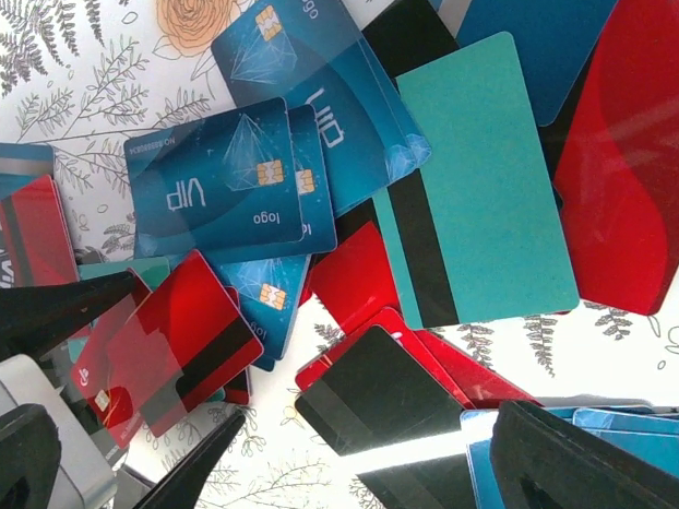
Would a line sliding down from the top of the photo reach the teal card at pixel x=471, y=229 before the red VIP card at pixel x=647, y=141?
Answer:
No
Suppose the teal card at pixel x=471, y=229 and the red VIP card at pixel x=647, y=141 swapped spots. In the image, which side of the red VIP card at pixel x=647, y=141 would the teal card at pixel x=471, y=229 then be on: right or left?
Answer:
Right
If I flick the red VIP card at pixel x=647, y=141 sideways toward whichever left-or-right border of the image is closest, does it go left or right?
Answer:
Right
